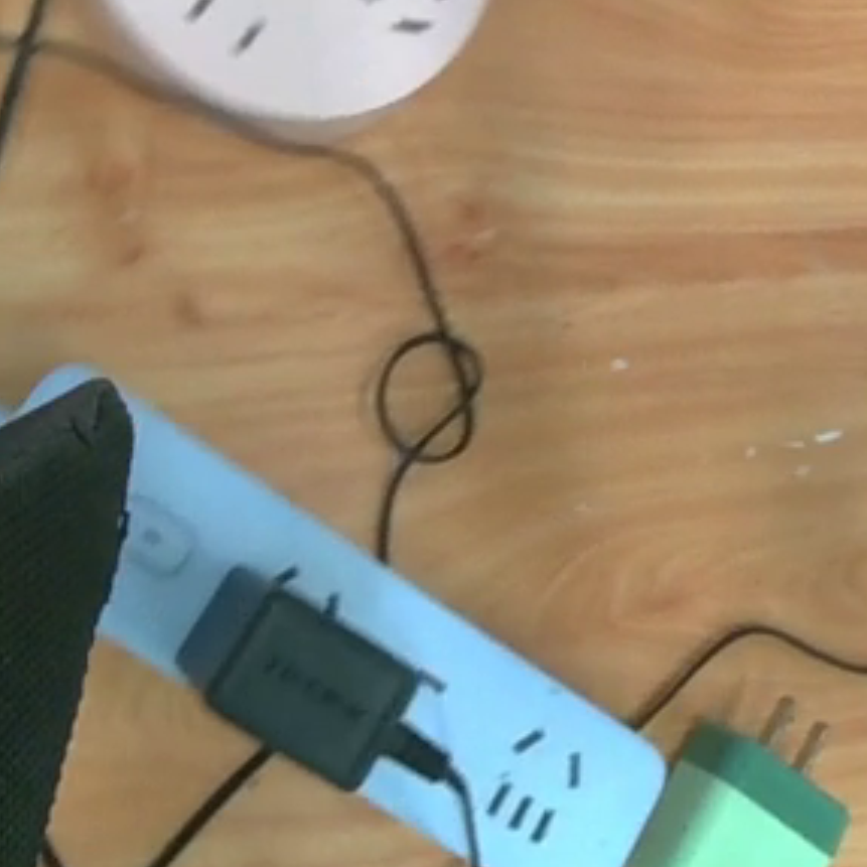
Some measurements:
Operator: If a sheet slid horizontally across the camera's lens and covered the white power strip near [566, 774] before the black plug near [306, 684], which side did it come in from, right or left?
Robot: Right.
Operator: To carry the white power strip near [566, 774] over to the black plug near [306, 684], should the arm head toward the left side of the frame?
Robot: Yes.
